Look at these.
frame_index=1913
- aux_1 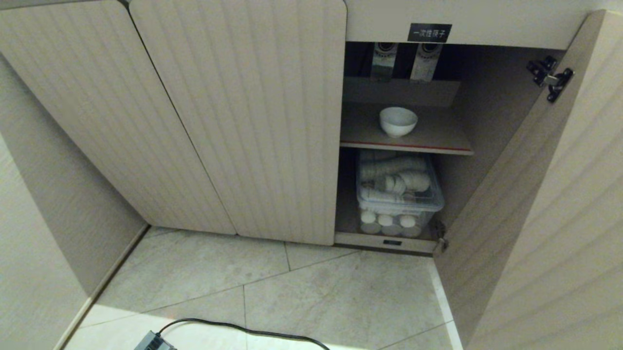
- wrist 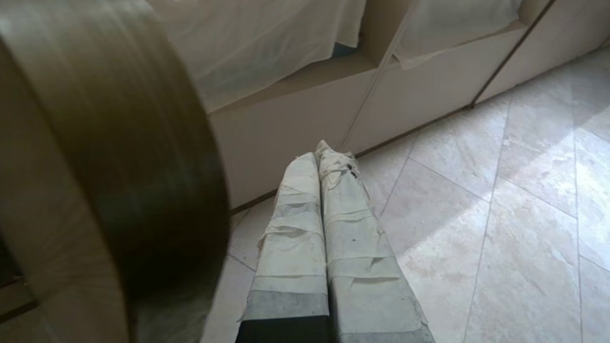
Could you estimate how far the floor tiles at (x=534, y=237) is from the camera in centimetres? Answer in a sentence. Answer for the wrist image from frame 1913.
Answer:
The distance between the lens and the floor tiles at (x=534, y=237) is 135.3 cm.
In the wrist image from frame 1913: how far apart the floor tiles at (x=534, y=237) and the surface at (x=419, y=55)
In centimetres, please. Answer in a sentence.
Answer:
The floor tiles at (x=534, y=237) and the surface at (x=419, y=55) sit about 77.9 cm from each other.
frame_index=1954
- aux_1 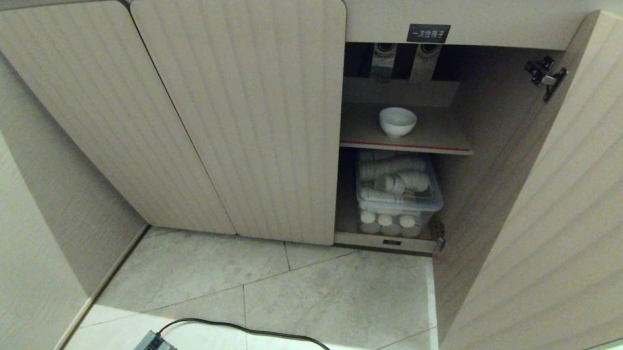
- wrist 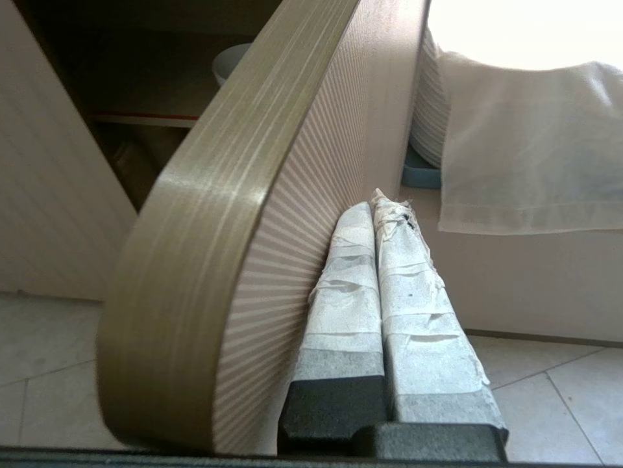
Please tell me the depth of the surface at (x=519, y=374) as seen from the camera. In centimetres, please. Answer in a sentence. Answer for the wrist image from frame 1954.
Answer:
The surface at (x=519, y=374) is at a depth of 91.5 cm.
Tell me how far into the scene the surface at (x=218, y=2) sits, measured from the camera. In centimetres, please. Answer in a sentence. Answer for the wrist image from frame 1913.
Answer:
The estimated depth of the surface at (x=218, y=2) from the camera is 61.8 cm.
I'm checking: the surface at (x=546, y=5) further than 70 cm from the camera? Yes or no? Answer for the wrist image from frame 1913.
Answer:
Yes.
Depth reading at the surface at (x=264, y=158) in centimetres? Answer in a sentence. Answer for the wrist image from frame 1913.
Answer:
The surface at (x=264, y=158) appears at a camera distance of 96.0 cm.
